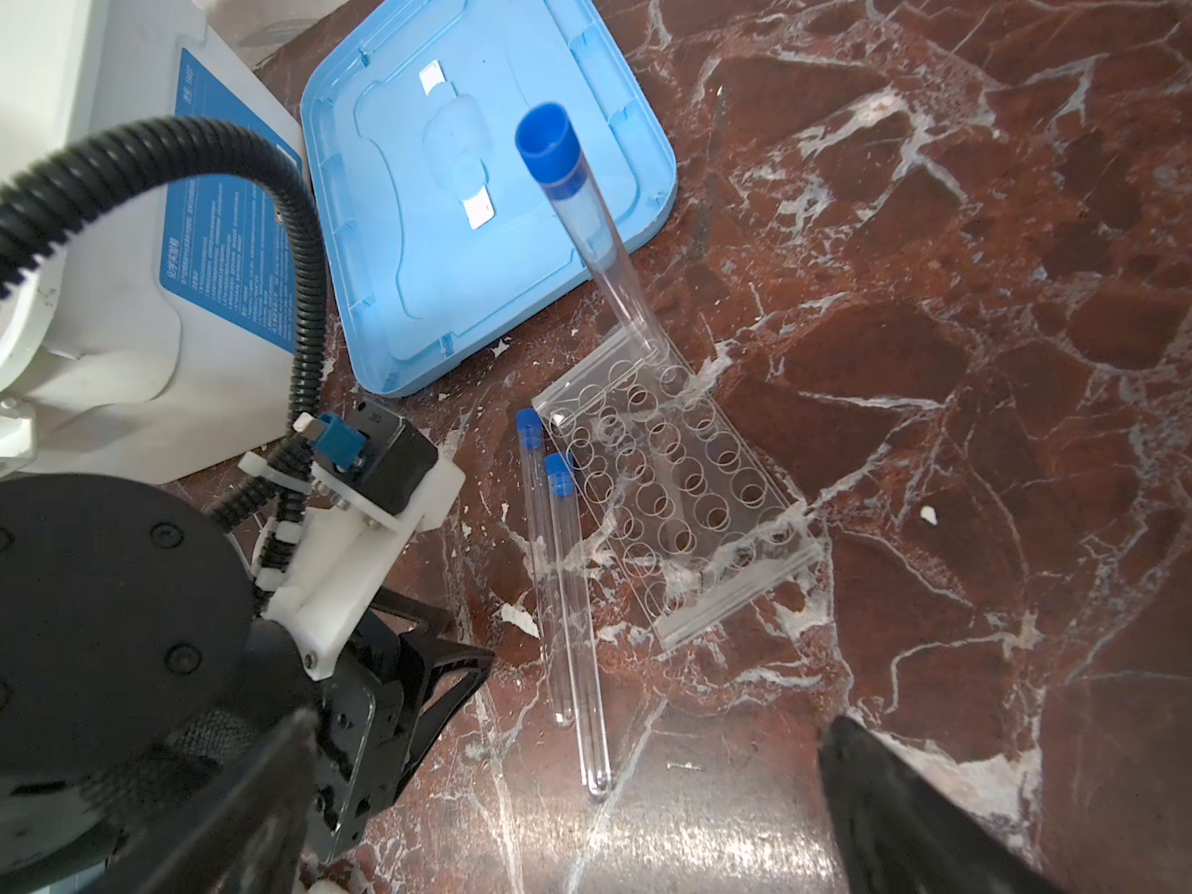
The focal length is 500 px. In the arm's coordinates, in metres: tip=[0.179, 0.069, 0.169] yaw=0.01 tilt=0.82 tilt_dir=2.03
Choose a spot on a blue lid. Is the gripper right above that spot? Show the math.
Blue lid: pixel (483, 194)
Spot straight below the gripper: (703, 646)
Error right in the picture ≈ -0.127 m
Error up in the picture ≈ 0.276 m
Picture right, in the arm's axes = (cos(yaw), sin(yaw)) = (cos(0.01), sin(0.01)) = (1.000, 0.010)
Picture up, in the arm's axes = (-sin(yaw), cos(yaw)) = (-0.010, 1.000)
Move = error right · picture right + error up · picture up = -0.127 · (1.000, 0.010) + 0.276 · (-0.010, 1.000) = (-0.130, 0.275) m
Goal = tip + move = (0.179, 0.069) + (-0.130, 0.275) = (0.049, 0.344) m
Distance to move = √((-0.130)² + 0.275²) = 0.304 m
Lined up (within 0.02 m)? 0.304 ≥ 0.02, so no
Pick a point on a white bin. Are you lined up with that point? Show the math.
White bin: pixel (121, 284)
Spot straight below the gripper: (703, 646)
Error right in the picture ≈ -0.263 m
Error up in the picture ≈ 0.173 m
Picture right, in the arm's axes = (cos(yaw), sin(yaw)) = (cos(0.01), sin(0.01)) = (1.000, 0.010)
Picture up, in the arm's axes = (-sin(yaw), cos(yaw)) = (-0.010, 1.000)
Move = error right · picture right + error up · picture up = -0.263 · (1.000, 0.010) + 0.173 · (-0.010, 1.000) = (-0.265, 0.170) m
Goal = tip + move = (0.179, 0.069) + (-0.265, 0.170) = (-0.086, 0.239) m
Distance to move = √((-0.265)² + 0.170²) = 0.315 m
Lined up (within 0.02 m)? 0.315 ≥ 0.02, so no
